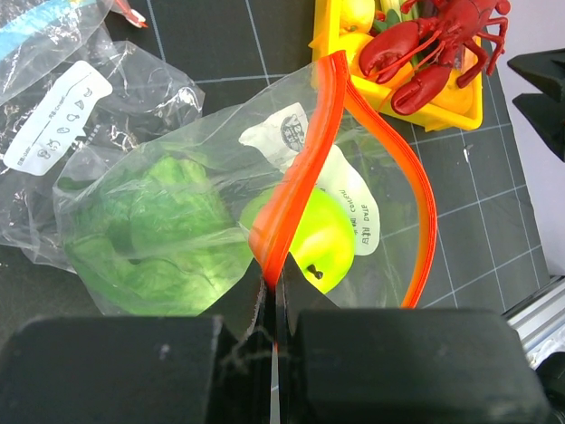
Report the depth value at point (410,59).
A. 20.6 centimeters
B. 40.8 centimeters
B.
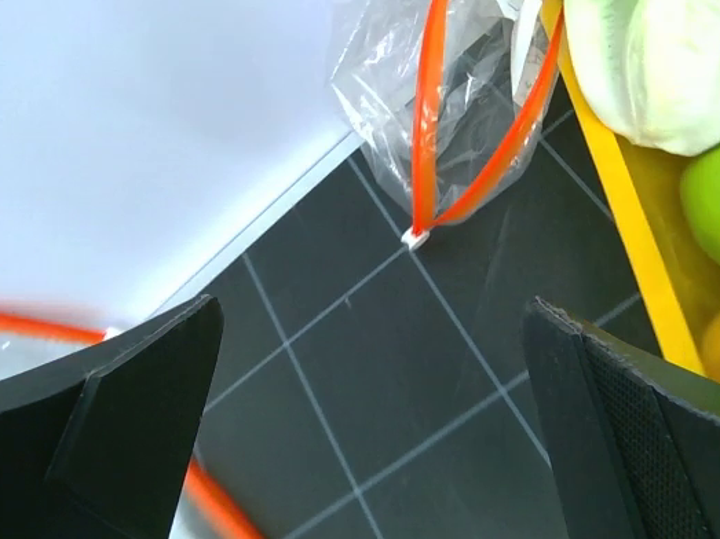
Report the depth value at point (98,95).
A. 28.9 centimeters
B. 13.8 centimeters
A.
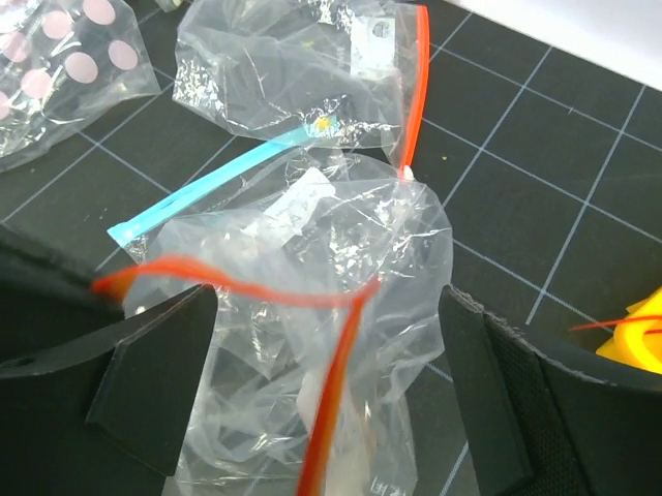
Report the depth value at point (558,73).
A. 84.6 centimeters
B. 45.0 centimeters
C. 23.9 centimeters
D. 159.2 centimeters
B.
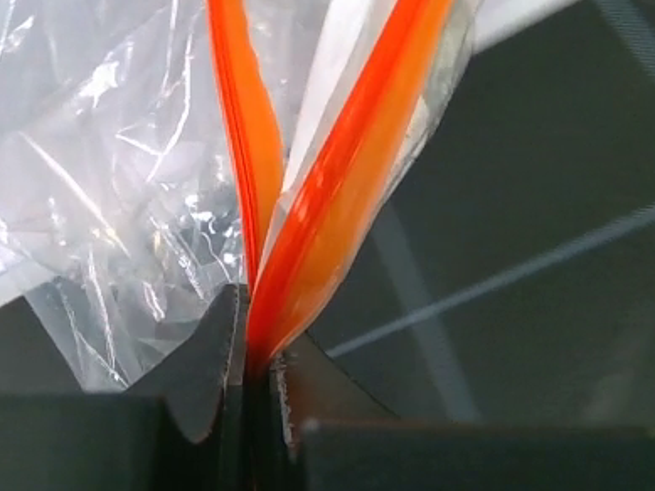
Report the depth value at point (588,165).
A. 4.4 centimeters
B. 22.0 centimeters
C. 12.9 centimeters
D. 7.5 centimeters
B.
